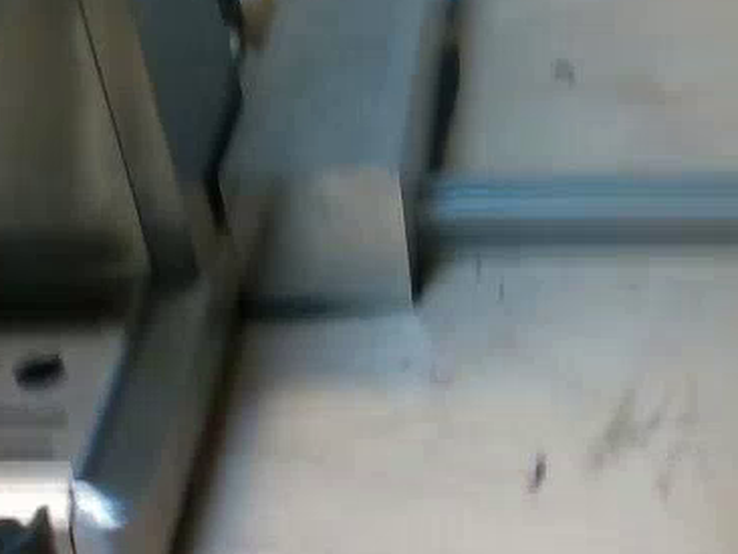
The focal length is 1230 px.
estimated depth of the spot at pixel [726, 291] = 0.546 m
the spot at pixel [361, 57] or the spot at pixel [555, 69] nearer camera = the spot at pixel [361, 57]
the spot at pixel [384, 454] distance to camera = 0.495 m
the spot at pixel [331, 170] → the spot at pixel [361, 57] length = 0.089 m
the spot at pixel [158, 494] vs the spot at pixel [408, 369] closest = the spot at pixel [158, 494]
camera-to-spot at pixel [331, 170] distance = 0.513 m
